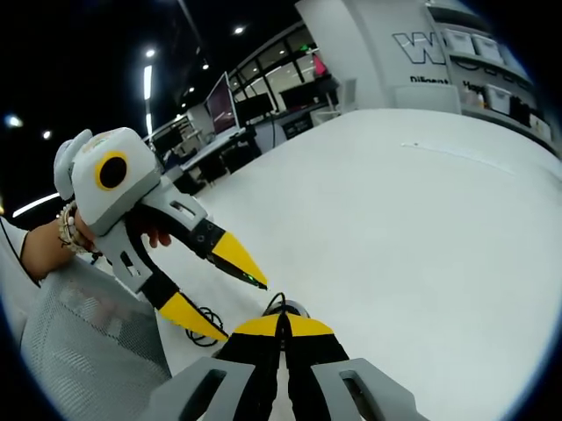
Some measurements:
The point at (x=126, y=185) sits 0.094 m from the camera.
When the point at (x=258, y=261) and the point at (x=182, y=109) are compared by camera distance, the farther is the point at (x=182, y=109).
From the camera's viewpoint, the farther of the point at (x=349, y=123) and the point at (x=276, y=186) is the point at (x=349, y=123).
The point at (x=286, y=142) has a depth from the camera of 0.656 m.
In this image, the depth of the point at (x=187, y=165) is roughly 0.555 m.
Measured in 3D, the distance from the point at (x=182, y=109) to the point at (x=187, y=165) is 4.968 m.
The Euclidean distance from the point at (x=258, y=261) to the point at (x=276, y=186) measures 0.194 m.
